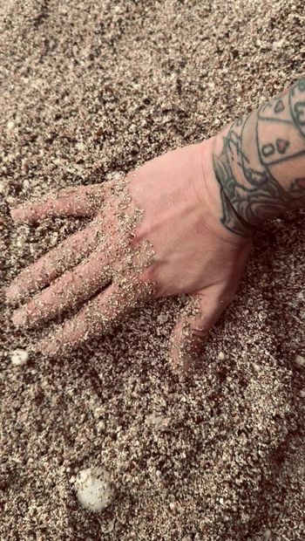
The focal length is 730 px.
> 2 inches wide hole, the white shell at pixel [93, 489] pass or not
yes
